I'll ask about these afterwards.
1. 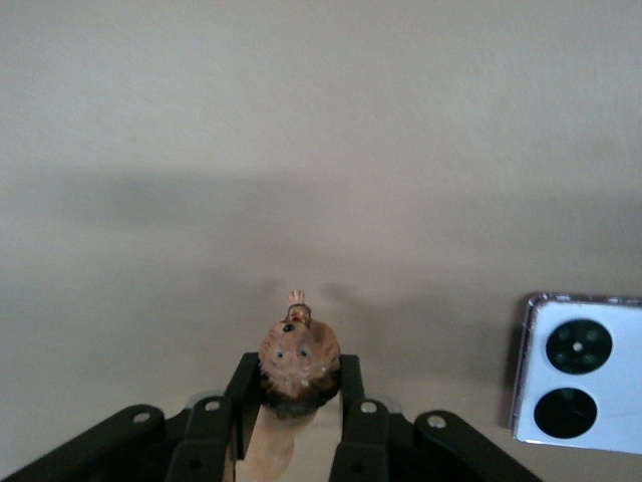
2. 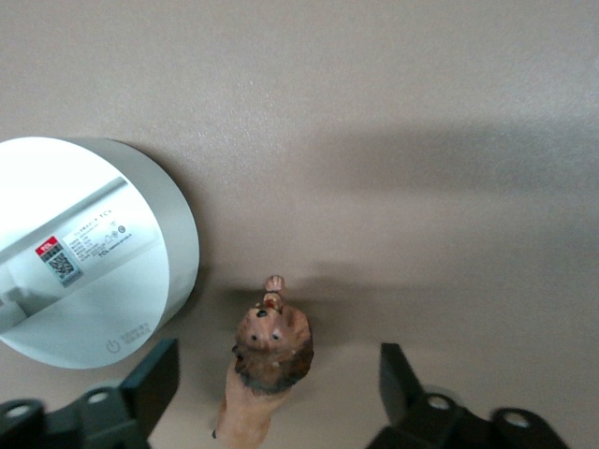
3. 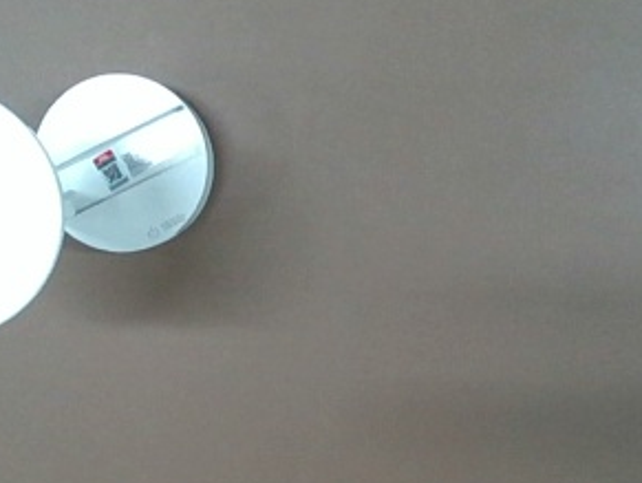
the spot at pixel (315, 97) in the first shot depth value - 20.2 cm
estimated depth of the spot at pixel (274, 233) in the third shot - 60.3 cm
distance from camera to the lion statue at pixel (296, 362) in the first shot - 13.2 cm
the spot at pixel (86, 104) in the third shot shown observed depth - 56.3 cm
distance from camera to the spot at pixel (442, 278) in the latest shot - 60.7 cm
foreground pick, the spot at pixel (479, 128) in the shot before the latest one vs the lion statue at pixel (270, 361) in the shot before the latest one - the lion statue at pixel (270, 361) in the shot before the latest one
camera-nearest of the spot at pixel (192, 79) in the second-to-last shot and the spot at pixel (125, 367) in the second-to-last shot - the spot at pixel (192, 79) in the second-to-last shot
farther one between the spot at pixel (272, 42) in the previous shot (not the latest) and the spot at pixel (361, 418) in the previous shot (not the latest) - the spot at pixel (361, 418) in the previous shot (not the latest)
